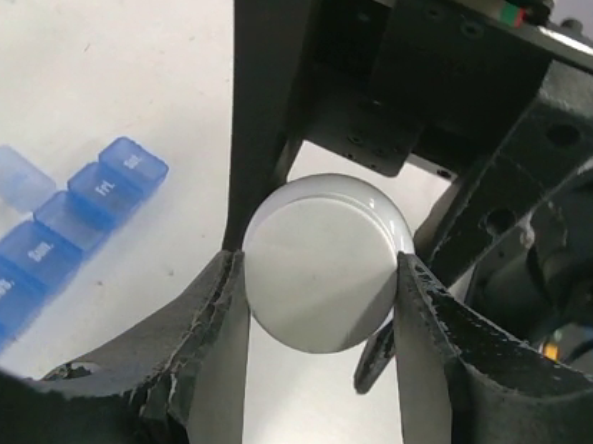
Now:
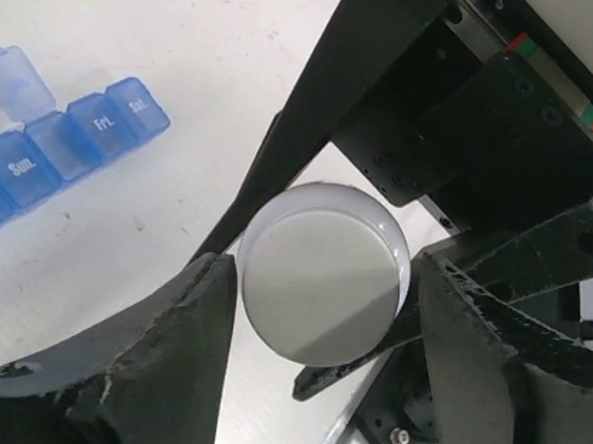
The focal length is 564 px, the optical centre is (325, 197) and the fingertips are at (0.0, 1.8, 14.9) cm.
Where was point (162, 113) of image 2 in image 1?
[158, 161]
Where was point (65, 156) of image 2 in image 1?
[82, 230]
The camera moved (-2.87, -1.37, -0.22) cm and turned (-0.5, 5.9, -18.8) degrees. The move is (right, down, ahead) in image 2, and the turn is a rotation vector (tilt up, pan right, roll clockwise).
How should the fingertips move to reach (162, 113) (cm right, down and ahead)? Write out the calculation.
Match in image 1: (158, 161)
Lens distortion: small
With the camera's turn undone = (158, 161) rotated by (0.5, -5.9, 18.8) degrees = (116, 91)
Parallax in x = 116 - 162 = -46 px
Pixels from centre = 116 - 325 = -209 px
Depth = (focal length * move right - pixels from centre * move ahead) / parallax = (564 * (-2.87) - (-209) * (-0.22)) / (-46) = (-1618.68 - 45.98) / (-46) = -1664.66 / (-46) = 36.2 cm
Right of the camera = (x - centre x) * depth / focal length = (162 - 325) * 36.2 / 564 = -10.5 cm
Down from the camera = (y - centre y) * depth / focal length = (113 - 197) * 36.2 / 564 = -5.4 cm
From the fingertips = (right, down, depth) - fingertips = (-10.5, -5.4, 36.2) - (0.0, 1.8, 14.9) = (-10.5, -7.2, 21.3) cm
Would the fingertips close on that exact spot? no
